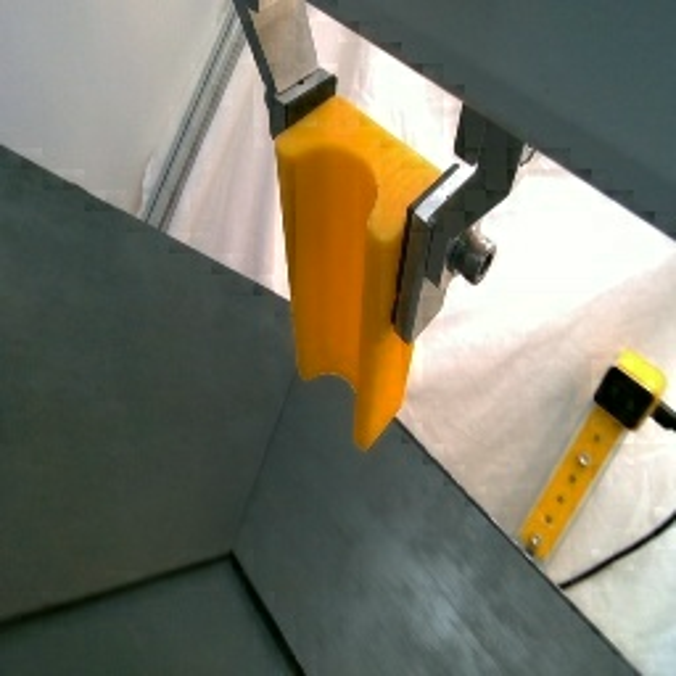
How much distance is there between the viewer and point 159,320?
0.33m

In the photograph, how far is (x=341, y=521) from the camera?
394mm

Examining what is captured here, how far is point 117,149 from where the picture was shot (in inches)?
29.69

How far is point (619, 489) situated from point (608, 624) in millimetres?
104

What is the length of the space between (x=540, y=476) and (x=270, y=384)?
1.018ft

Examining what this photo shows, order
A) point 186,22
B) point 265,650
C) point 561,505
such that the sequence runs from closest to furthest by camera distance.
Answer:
point 265,650 → point 561,505 → point 186,22

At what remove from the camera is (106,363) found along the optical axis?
0.29 m

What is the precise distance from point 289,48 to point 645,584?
0.51 metres

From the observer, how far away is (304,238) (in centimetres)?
14.9

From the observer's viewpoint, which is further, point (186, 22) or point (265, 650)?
point (186, 22)

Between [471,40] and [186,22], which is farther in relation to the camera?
[186,22]

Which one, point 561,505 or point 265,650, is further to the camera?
point 561,505

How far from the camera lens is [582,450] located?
421 mm

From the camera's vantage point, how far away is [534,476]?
463mm

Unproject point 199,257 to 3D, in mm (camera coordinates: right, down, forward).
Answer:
(-121, -58, 381)

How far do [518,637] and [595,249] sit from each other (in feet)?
1.05

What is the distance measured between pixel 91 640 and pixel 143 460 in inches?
3.56

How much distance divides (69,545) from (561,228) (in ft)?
1.73

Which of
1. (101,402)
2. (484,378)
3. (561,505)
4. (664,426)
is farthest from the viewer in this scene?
(484,378)

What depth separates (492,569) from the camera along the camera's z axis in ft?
1.23

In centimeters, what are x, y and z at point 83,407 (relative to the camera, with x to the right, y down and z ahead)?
(-16.4, 3.4, 27.3)

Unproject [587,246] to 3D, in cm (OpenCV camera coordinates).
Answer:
(29.2, -8.0, 46.5)

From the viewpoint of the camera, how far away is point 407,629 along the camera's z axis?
34.4 centimetres
